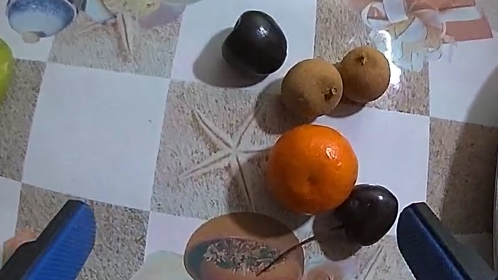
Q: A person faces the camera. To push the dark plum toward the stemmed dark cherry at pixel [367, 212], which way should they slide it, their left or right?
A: left
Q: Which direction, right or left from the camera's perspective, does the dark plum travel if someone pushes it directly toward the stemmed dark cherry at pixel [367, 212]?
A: right
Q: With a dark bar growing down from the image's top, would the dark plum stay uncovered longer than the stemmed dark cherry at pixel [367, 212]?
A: no
